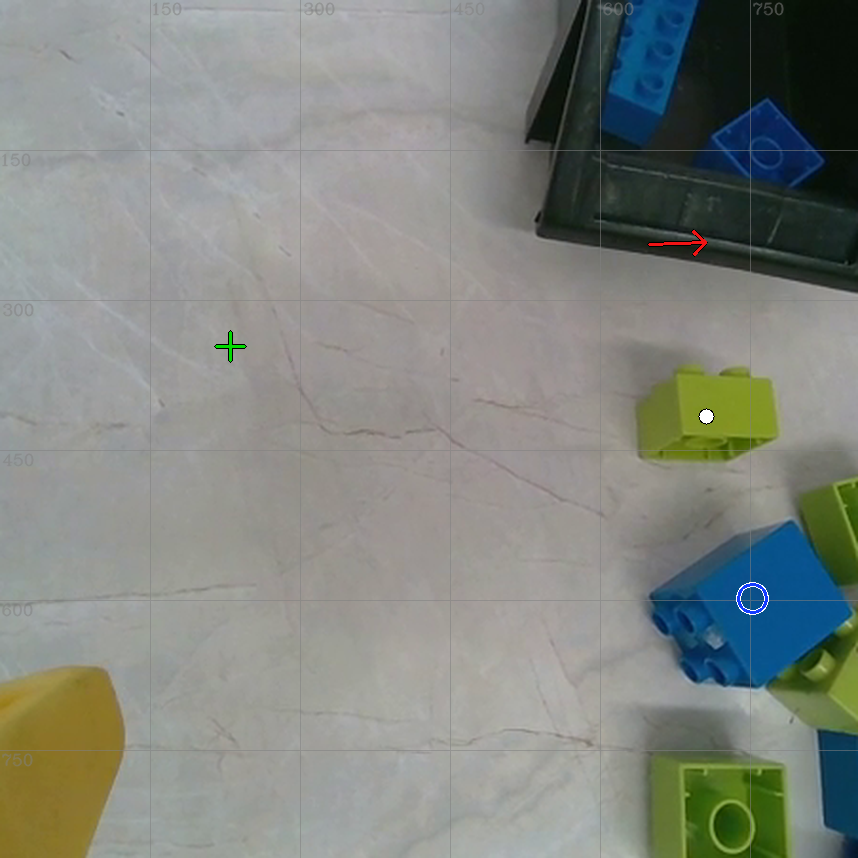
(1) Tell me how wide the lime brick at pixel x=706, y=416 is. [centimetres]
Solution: 4.3
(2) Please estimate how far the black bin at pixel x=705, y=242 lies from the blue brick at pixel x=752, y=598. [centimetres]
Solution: 11.1
